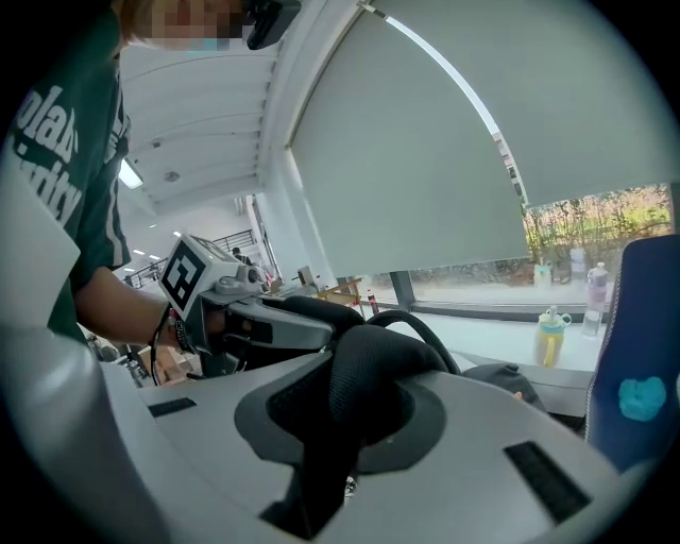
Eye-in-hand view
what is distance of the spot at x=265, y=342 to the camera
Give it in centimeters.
Around 13.5 cm.
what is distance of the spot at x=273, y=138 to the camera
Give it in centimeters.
Around 176.3 cm.
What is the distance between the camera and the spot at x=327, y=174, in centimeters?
Around 140.2 cm.
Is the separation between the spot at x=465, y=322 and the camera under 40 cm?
No.
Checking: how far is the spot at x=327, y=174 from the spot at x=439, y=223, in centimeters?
Around 113.9 cm.
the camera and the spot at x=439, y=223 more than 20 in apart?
Yes.
